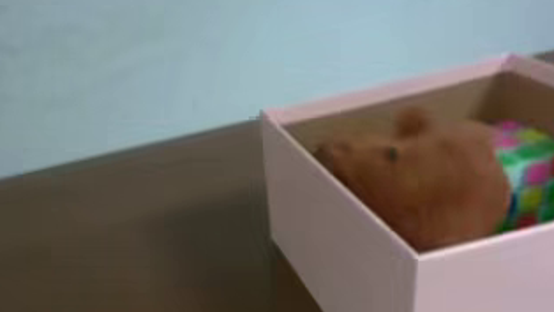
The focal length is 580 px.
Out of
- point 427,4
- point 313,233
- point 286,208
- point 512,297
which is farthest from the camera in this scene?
point 427,4

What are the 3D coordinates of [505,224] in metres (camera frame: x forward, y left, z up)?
(0.406, -0.146, -0.047)

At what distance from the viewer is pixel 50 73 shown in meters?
0.561

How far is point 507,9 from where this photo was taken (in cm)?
71.5

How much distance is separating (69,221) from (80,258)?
6.5cm

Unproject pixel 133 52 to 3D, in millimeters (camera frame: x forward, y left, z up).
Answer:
(583, 148, 107)

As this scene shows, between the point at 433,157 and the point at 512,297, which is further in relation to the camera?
the point at 433,157

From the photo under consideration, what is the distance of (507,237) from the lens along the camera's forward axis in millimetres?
249

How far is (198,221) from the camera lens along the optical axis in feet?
1.553

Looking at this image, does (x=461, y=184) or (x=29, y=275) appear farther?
(x=29, y=275)

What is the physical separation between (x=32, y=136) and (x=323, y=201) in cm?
38.2

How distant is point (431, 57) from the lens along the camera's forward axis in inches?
27.85

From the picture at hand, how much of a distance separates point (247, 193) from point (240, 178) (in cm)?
2.6

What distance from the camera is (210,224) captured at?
1.530ft

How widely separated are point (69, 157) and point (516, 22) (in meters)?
0.526

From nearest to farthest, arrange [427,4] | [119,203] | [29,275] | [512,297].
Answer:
[512,297] → [29,275] → [119,203] → [427,4]

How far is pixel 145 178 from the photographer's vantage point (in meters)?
0.549

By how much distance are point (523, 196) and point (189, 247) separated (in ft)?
0.755

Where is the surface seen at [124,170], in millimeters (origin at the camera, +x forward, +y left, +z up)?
(573, 157, -14)

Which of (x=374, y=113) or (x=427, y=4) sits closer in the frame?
(x=374, y=113)

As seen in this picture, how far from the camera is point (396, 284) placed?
0.850 feet

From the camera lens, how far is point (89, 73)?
1.886 ft

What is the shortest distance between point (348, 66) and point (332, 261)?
0.382 meters
